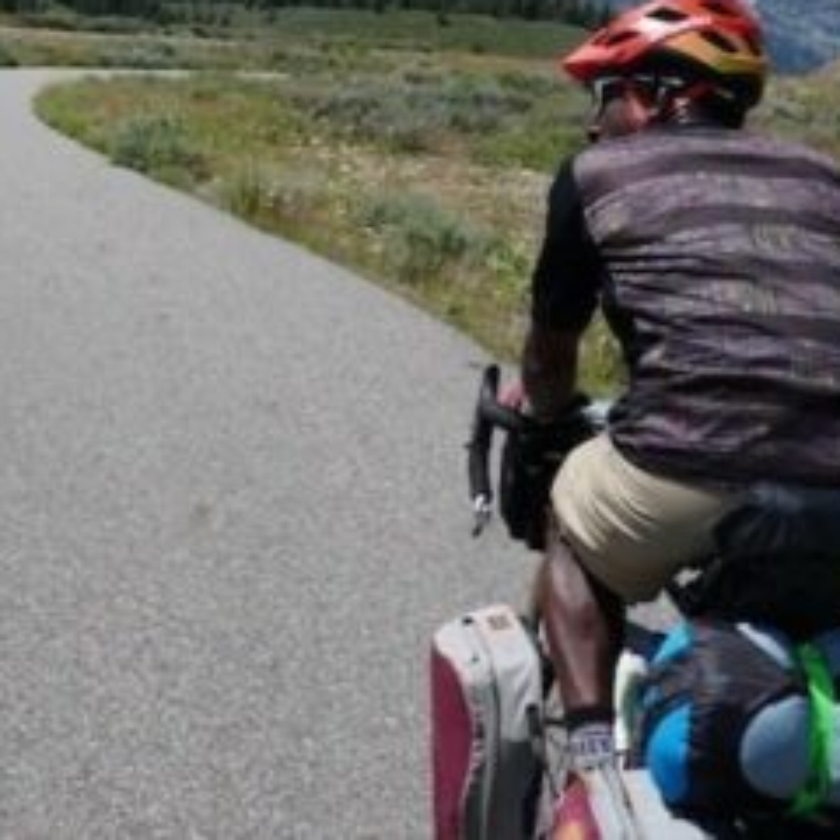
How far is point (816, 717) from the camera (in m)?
2.88
